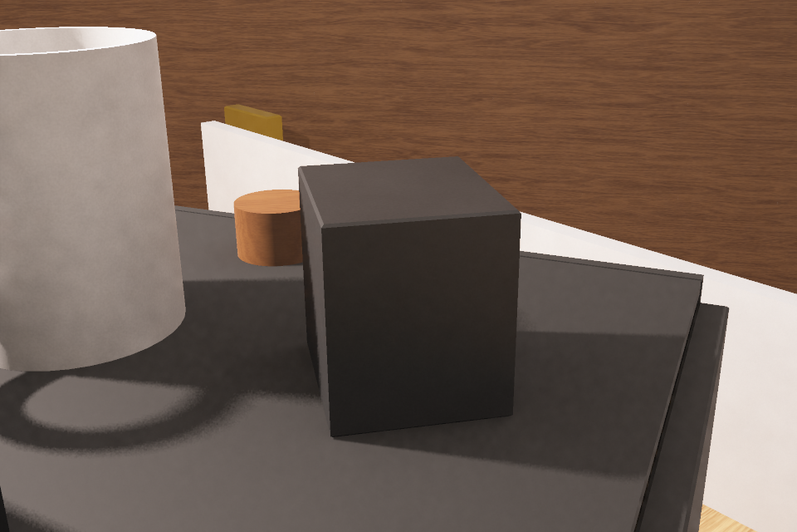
Estimate how far from the lens the surface at (185, 143) is. Answer in a sentence. In camera coordinates, the surface at (185, 143) has a depth of 253.1 cm.
Measure the cylinder @ (269, 228) to the box @ (408, 293), straight line. Answer in a sentence. The straight-line distance between the cylinder @ (269, 228) and the box @ (408, 293) is 14.5 cm.
Camera distance of the cylinder @ (269, 228)? Answer in a sentence. Relative to the camera, the cylinder @ (269, 228) sits at a depth of 36.7 cm.
What's the distance from my viewpoint to the box @ (408, 293)? Answer in a sentence. The photo places the box @ (408, 293) at a depth of 23.6 cm.
Can you measure the surface at (185, 143) to the surface at (273, 424)? Answer in a sentence. The distance of the surface at (185, 143) from the surface at (273, 424) is about 238.3 cm.
Let me know the depth of the surface at (273, 424). Answer in a sentence. From the viewpoint of this photo, the surface at (273, 424) is 25.5 cm away.
